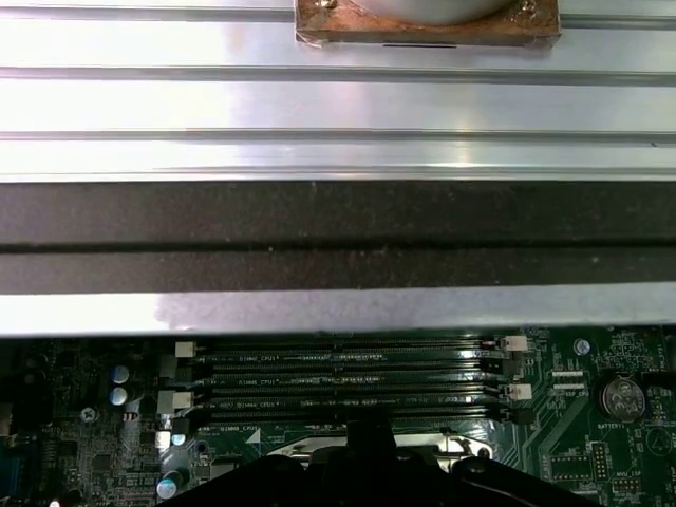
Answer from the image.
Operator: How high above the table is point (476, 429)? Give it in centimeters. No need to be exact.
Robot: 3 cm.
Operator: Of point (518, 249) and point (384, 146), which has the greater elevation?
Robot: Point (518, 249).
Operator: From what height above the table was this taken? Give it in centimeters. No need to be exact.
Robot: 22 cm.
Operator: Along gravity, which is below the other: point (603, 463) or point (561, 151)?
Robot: Point (561, 151).
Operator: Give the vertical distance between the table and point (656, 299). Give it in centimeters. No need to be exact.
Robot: 17 cm.
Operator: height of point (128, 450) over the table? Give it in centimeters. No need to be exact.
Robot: 3 cm.
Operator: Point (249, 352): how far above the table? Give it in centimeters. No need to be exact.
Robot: 3 cm.
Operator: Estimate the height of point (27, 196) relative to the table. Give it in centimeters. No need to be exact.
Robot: 18 cm.
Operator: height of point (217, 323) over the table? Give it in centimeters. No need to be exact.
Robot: 17 cm.
